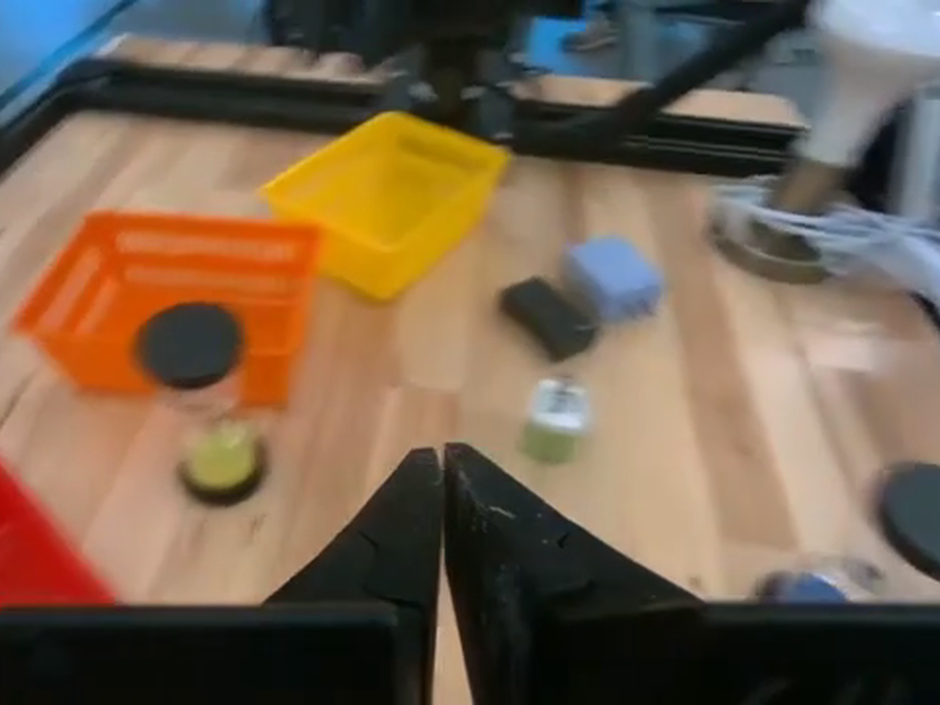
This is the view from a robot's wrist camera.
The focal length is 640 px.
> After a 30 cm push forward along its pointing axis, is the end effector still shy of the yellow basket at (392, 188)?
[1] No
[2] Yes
2
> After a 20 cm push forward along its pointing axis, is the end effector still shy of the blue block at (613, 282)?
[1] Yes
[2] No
1
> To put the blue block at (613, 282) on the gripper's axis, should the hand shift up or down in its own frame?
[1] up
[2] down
2
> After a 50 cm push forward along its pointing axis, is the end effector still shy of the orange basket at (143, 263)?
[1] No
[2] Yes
1
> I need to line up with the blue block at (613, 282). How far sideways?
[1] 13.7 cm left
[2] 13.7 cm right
2
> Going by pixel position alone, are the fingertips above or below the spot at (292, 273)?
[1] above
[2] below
2
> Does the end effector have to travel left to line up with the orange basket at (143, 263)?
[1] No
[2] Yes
2
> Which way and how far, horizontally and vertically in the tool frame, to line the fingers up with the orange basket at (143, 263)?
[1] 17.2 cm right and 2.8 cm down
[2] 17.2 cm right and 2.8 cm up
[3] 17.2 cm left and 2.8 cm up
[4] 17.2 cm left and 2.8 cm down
4
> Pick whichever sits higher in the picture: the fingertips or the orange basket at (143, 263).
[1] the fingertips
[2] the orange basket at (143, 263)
2
